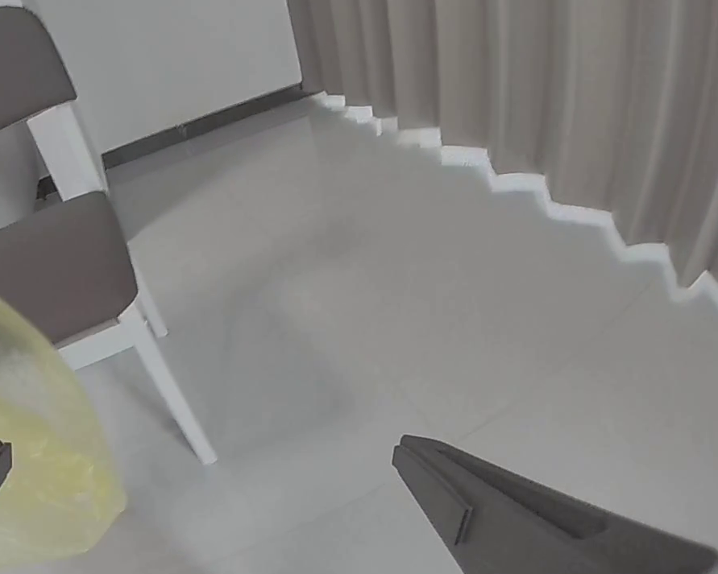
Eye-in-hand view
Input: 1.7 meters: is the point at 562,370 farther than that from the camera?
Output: No.
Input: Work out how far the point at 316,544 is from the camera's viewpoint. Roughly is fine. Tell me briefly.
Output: The point at 316,544 is at a depth of 0.6 meters.
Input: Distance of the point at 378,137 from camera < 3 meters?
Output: Yes.
